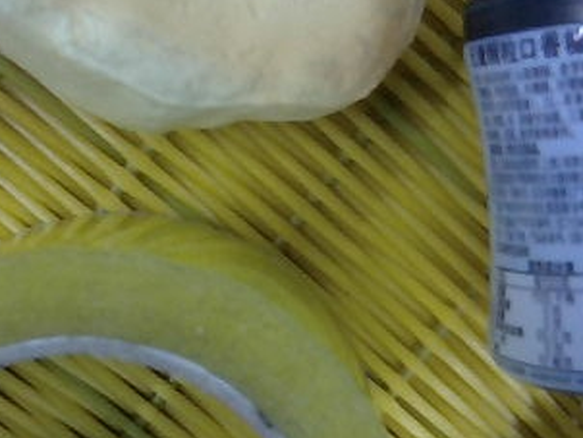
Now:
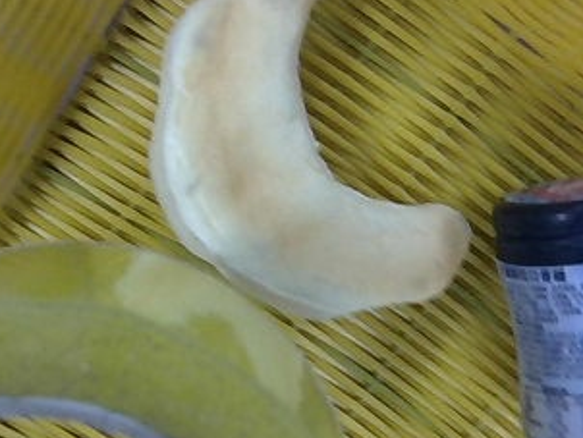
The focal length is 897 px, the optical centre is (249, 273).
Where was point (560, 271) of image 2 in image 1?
[579, 33]
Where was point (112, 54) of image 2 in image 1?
out of view
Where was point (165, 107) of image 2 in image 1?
out of view
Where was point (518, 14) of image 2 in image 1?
out of view
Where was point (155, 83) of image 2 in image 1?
out of view
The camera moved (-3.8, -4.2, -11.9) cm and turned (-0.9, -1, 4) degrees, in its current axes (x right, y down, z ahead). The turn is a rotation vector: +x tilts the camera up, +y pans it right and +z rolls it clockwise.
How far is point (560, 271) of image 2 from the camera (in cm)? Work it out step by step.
Match in image 1: (579, 33)
Lens distortion: small
Corrected for the turn = (579, 33) rotated by (0.9, 1, -4) degrees = (580, -7)
Shift in y = -7 - 271 = -278 px
Pixels from centre = -7 - 273 = -280 px
Depth = (focal length * move down - pixels from centre * move ahead) / shift = (897 * (-4.2) - (-280) * (-11.9)) / (-278) = (-3767.4 - 3332) / (-278) = -7099.4 / (-278) = 25.5 cm
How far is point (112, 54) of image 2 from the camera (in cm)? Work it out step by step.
Match in image 1: out of view, so can't triangulate
Depth by eye ~ 28.7 cm
